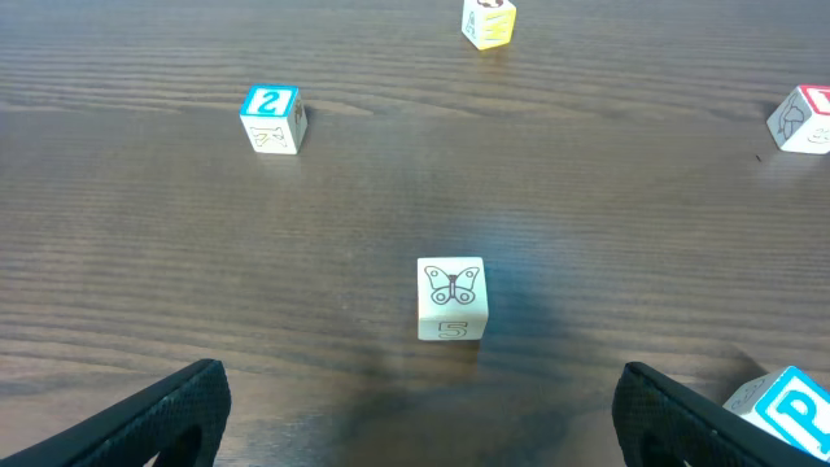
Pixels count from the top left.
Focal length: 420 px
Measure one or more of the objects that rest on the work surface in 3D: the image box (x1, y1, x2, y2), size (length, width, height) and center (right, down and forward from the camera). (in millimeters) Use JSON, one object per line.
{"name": "white toy block", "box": [418, 257, 489, 340], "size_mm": [30, 29, 34], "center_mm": [16, 34, 196]}

